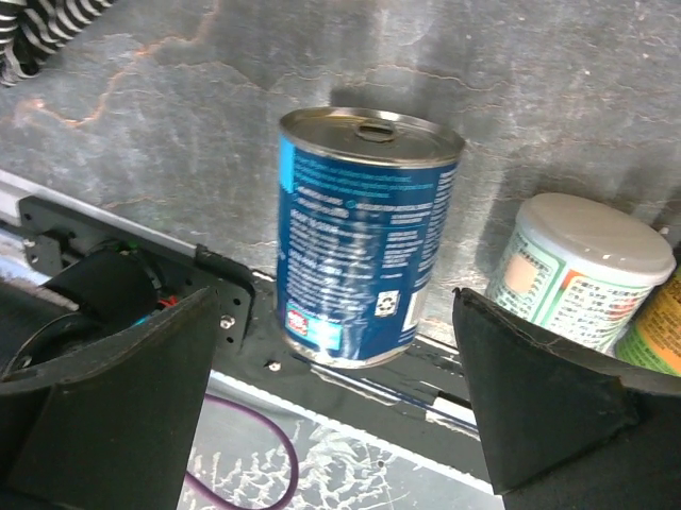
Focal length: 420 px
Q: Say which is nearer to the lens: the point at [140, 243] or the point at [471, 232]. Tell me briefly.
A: The point at [471, 232] is closer.
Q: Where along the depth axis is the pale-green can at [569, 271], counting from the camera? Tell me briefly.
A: 6.9 in, roughly.
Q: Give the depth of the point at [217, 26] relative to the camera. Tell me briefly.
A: Approximately 8.9 in.
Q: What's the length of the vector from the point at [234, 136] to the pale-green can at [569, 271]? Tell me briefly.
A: Around 7.8 in, point to point.
